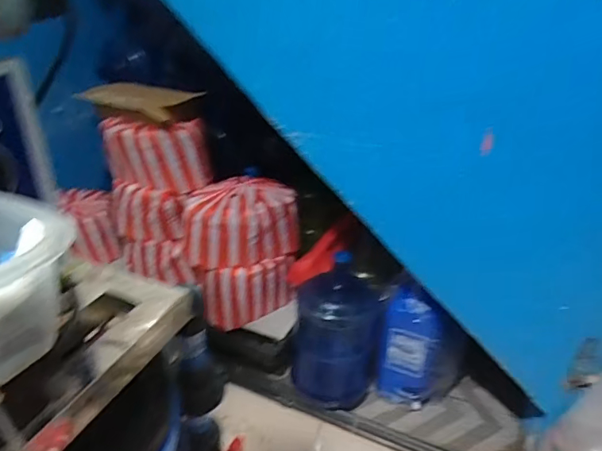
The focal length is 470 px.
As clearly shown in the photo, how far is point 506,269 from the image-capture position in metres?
1.144

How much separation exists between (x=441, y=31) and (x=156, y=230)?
1.162 meters

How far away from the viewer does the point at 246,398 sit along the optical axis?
1.517 m

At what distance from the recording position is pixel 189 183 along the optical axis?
1614 mm

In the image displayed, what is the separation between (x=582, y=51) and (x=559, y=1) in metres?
0.123

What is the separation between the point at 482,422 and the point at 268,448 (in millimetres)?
683

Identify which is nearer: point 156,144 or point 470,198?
point 470,198

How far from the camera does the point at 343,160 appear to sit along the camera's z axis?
1112 millimetres

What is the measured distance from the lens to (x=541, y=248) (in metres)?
1.079

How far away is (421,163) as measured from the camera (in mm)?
1095

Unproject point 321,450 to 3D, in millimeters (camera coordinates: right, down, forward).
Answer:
(60, 672, 1408)

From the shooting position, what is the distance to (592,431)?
945 mm

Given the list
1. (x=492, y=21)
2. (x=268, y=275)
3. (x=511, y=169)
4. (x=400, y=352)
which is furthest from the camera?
(x=268, y=275)

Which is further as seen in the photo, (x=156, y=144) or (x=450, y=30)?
(x=156, y=144)

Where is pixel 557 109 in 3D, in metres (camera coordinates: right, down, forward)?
(0.498, -0.226, 0.915)

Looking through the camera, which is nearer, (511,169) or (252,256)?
(511,169)

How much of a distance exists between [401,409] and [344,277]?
514mm

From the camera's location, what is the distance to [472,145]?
102.1 centimetres

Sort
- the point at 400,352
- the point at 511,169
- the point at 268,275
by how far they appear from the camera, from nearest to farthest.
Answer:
the point at 511,169, the point at 400,352, the point at 268,275

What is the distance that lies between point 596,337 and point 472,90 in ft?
2.078

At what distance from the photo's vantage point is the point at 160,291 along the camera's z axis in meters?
0.358

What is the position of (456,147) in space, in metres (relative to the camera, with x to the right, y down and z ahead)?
(0.346, -0.174, 1.051)

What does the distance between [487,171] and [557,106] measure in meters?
0.194
